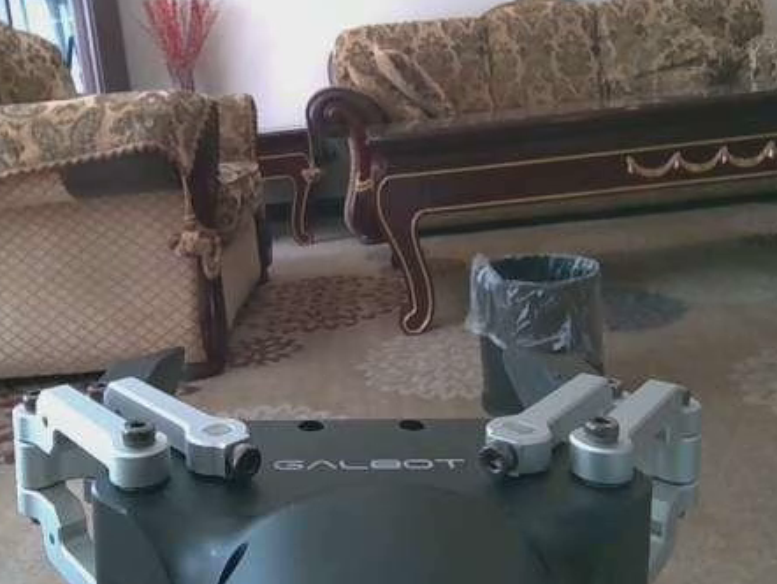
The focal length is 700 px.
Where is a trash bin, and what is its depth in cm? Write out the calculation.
Position in the image: (537, 315)
Endpoints: (479, 335), (602, 335)
Size in pixels = 602 - 479 = 123 px
Actual size ≈ 20.6 cm
Depth = focal length × actual size / size in pixels = 700 × 20.6 / 123 = 117.2 cm
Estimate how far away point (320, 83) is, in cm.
372.0
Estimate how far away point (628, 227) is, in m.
2.63
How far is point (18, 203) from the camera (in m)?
1.47
